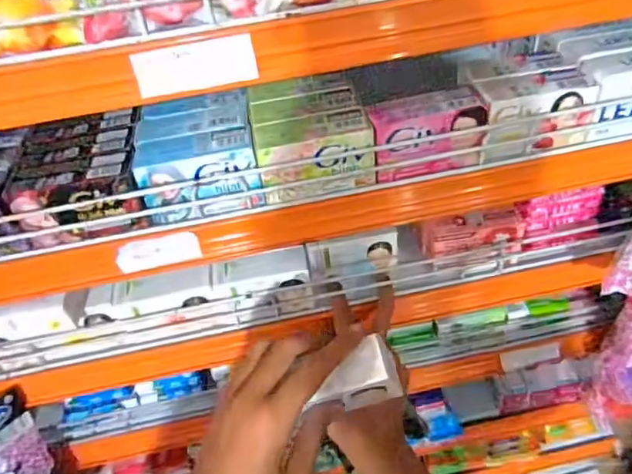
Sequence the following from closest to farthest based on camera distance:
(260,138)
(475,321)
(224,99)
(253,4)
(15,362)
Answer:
(253,4) → (260,138) → (224,99) → (15,362) → (475,321)

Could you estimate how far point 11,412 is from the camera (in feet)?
1.66

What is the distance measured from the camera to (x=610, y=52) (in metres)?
0.40

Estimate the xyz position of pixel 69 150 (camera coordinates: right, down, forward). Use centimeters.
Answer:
(-19.6, -7.0, 39.7)

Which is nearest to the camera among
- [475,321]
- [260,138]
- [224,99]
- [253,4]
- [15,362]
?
[253,4]

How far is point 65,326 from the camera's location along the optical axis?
451 mm

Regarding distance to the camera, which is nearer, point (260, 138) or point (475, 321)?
point (260, 138)

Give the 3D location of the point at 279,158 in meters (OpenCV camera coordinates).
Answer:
(-0.028, -0.061, 0.376)

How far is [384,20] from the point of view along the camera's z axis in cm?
30.0

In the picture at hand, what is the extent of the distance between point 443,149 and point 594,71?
13.5 centimetres

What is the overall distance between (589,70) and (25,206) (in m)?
0.45

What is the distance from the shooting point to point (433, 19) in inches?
11.98

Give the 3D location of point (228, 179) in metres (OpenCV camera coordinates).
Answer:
(-0.068, -0.045, 0.385)

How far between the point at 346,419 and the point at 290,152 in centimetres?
24.2

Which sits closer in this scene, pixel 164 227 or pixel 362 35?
pixel 362 35

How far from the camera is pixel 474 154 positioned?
1.336ft

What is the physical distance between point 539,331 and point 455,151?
342 millimetres

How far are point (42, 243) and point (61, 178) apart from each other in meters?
0.06

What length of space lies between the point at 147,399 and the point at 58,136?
1.129 feet

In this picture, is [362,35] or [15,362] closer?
[362,35]

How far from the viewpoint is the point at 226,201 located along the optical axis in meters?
0.40

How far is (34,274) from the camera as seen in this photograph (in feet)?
1.35

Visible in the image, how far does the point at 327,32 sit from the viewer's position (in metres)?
0.30
